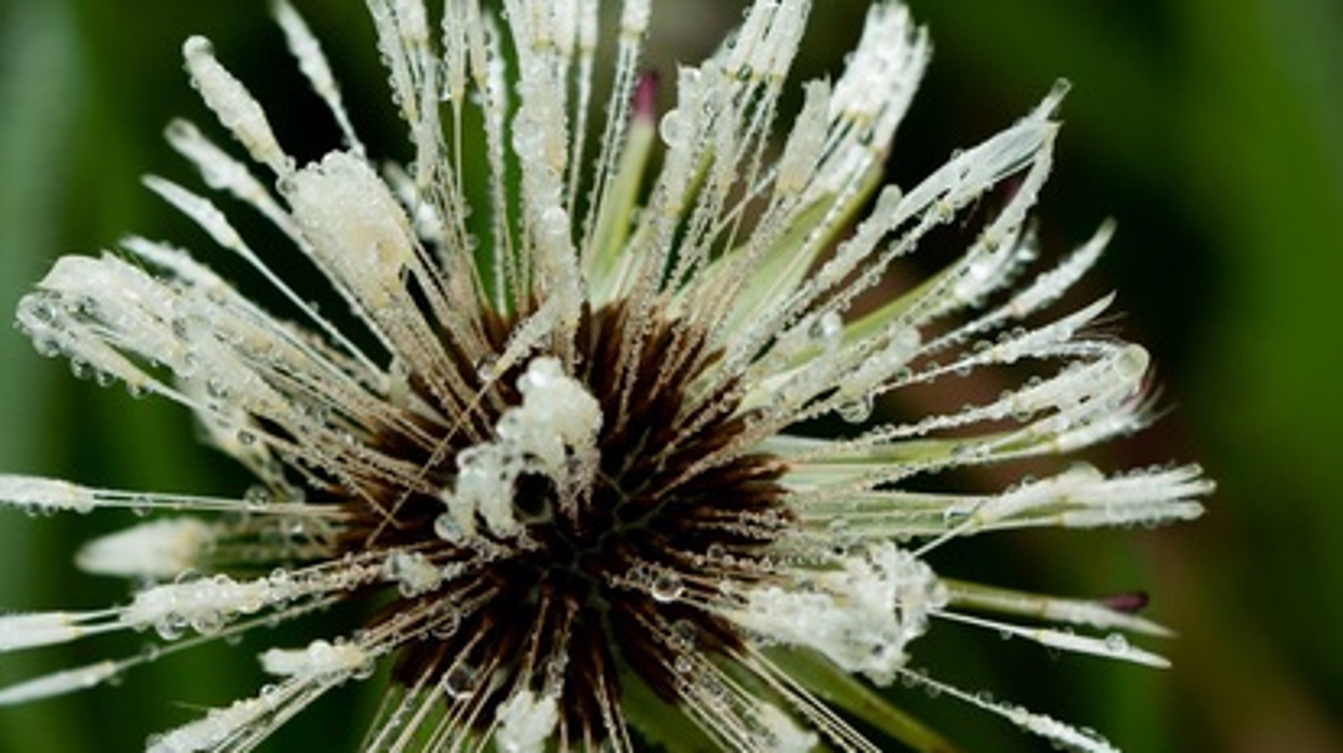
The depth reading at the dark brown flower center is 0.115 m.
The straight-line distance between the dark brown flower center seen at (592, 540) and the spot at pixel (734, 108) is 0.013 m.
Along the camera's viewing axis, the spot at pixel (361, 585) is 0.114 m out.
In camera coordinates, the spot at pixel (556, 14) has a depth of 0.118 m.
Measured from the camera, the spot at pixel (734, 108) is 0.115 m away.
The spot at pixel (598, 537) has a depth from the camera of 0.115 m.
